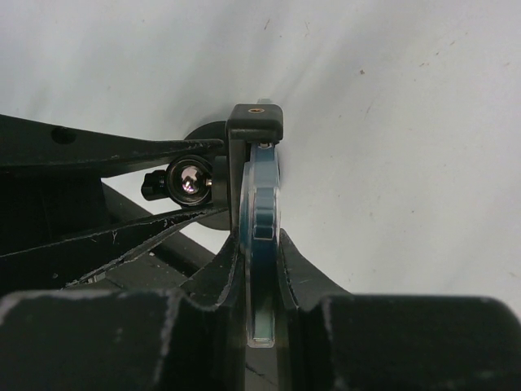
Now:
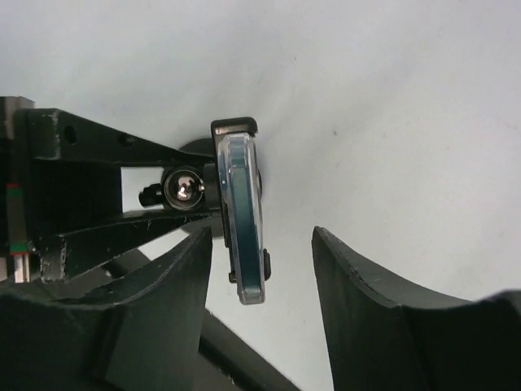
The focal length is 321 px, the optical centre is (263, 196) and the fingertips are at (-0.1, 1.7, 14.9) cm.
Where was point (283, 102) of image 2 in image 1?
[297, 45]
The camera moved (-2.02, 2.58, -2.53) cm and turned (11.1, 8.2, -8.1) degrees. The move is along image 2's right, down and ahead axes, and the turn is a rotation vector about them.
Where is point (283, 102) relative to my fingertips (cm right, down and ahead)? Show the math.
In image 1: (297, 45)
Lens distortion: small
With the camera's turn undone = (297, 45) rotated by (-11.1, -8.2, 8.1) degrees = (265, 119)
Shift in x = 265 − 283 = -18 px
Pixels from centre = 265 − 263 = 2 px
Depth = (focal length × move right − pixels from centre × move ahead) ÷ shift = (321 × (-2.02) − 2 × (-2.53)) ÷ (-18) = (-648.42 − (-5.06)) ÷ (-18) = -643.36 ÷ (-18) = 35.7 cm
Right of the camera = (x − centre x) × depth ÷ focal length = (283 − 263) × 35.7 ÷ 321 = 2.2 cm
Down from the camera = (y − centre y) × depth ÷ focal length = (102 − 196) × 35.7 ÷ 321 = -10.5 cm
Offset = (right, down, depth) − fingertips = (2.2, -10.5, 35.7) − (-0.1, 1.7, 14.9) = (2.3, -12.2, 20.8) cm
Between the fingers? no
